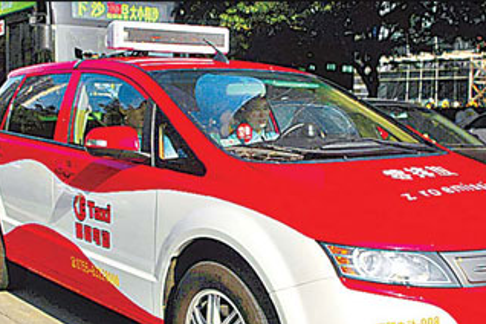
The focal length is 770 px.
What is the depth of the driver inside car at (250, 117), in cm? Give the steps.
Edge pixels: (222, 127), (278, 126)
Actual size ≈ 29.6 cm
Apparent size = √((278 - 222)² + (127 - 126)²) = 56 px
Distance = focal length × actual size / apparent size = 770 × 29.6 / 56 = 407.0 cm
